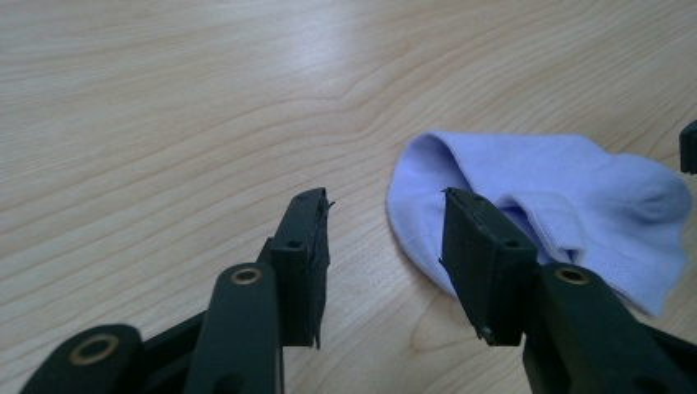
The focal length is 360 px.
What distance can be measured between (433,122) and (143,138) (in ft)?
0.460

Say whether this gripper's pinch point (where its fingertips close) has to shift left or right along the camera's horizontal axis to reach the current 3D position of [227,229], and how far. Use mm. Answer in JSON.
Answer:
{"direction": "left", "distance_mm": 58}

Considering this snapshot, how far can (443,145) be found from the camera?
0.159 meters

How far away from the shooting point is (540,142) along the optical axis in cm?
17.2

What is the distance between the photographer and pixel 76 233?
0.136m

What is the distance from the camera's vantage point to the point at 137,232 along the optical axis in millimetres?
138

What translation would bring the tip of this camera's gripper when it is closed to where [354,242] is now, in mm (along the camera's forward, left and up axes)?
(32, 7, -11)

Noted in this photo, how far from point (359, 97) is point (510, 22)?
0.451ft

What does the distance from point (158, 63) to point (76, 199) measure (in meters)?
0.087

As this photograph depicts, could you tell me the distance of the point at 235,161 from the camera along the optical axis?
0.160m

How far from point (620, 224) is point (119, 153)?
22.0cm

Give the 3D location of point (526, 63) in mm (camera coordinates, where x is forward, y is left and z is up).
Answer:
(222, -111, 84)

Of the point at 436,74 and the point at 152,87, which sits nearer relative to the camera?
the point at 152,87

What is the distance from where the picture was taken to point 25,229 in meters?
0.135

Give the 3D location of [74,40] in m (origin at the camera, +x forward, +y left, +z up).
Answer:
(0.192, 0.149, 0.085)

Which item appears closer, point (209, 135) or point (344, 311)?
point (344, 311)

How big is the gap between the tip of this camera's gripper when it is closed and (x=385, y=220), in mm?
39

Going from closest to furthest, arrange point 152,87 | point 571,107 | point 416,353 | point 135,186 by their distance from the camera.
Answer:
point 416,353 < point 135,186 < point 152,87 < point 571,107

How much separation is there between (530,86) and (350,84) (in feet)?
0.351

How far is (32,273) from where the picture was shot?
0.126 m

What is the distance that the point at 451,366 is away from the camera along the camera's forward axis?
0.124 m

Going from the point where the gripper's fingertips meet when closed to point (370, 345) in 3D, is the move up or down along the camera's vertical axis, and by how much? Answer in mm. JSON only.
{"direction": "down", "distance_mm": 45}

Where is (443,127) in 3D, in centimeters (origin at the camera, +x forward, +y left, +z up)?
(18.5, -4.9, 3.6)

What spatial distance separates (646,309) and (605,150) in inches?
3.64

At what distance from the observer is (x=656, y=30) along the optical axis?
25.7cm

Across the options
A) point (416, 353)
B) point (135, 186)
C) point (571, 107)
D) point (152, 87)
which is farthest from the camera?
point (571, 107)

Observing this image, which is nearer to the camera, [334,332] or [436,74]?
[334,332]
